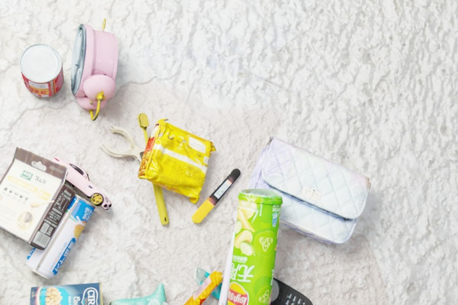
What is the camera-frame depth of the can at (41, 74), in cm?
95.3
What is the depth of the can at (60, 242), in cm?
92.9
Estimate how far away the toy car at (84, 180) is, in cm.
95.0
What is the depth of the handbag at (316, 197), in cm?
99.7
